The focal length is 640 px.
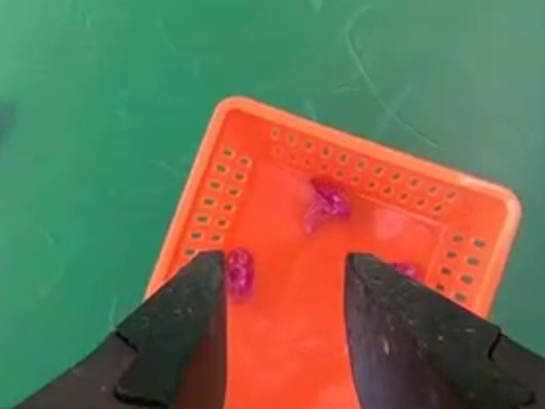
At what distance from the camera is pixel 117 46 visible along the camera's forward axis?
300 mm

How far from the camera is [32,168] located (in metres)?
0.30

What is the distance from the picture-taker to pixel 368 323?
9.3 cm

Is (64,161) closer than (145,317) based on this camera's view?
No

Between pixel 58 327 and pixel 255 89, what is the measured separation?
14.5 cm

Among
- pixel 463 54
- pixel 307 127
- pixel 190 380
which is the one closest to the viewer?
pixel 190 380

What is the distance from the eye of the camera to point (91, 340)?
29.8 centimetres

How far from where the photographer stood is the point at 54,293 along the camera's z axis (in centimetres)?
30.0

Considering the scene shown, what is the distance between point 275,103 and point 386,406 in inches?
8.53

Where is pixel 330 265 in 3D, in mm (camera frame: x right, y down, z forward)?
(25, 26, 283)

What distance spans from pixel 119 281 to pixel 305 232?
9.0 centimetres

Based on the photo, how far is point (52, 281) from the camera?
0.30 meters

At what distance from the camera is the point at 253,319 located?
11.27 inches

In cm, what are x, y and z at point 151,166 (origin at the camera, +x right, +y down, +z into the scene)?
(-5.7, -1.8, 29.7)

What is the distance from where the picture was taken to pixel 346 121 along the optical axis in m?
0.29

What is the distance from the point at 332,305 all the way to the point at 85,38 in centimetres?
17.1

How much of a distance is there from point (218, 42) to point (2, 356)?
182 mm

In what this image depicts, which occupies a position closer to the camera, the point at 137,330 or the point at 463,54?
the point at 137,330

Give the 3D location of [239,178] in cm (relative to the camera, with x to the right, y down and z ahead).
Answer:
(-1.4, -1.1, 27.4)

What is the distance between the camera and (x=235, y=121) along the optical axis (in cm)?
24.0

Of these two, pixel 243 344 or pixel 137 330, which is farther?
pixel 243 344

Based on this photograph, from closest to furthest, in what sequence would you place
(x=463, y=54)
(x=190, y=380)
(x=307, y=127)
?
(x=190, y=380), (x=307, y=127), (x=463, y=54)

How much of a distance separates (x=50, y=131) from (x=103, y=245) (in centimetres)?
6.2
